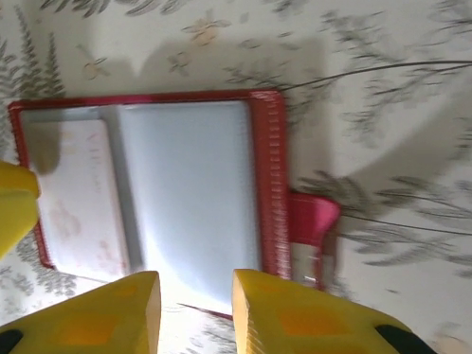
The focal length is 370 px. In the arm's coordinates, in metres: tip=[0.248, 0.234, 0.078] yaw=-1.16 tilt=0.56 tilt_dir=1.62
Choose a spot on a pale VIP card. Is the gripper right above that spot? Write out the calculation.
Pale VIP card: at (70, 156)
Spot straight below the gripper: (272, 206)
Error right in the image ≈ -0.106 m
Error up in the image ≈ 0.008 m
Image right, in the arm's axes = (cos(yaw), sin(yaw)) = (cos(-1.16), sin(-1.16)) = (0.399, -0.917)
Image up, in the arm's axes = (-sin(yaw), cos(yaw)) = (0.917, 0.399)
Move = error right × image right + error up × image up = -0.106 × (0.399, -0.917) + 0.008 × (0.917, 0.399) = (-0.035, 0.100) m
Target = tip + move = (0.248, 0.234) + (-0.035, 0.100) = (0.213, 0.334) m
Distance to move = √((-0.035)² + 0.100²) = 0.106 m
Lined up (within 0.02 m)? 0.106 ≥ 0.02, so no
